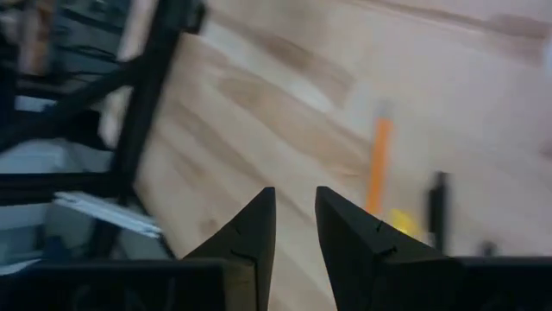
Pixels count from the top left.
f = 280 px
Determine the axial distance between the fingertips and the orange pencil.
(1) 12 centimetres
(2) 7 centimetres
(1)
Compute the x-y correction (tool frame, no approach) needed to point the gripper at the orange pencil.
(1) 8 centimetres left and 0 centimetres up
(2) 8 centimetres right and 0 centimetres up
(2)
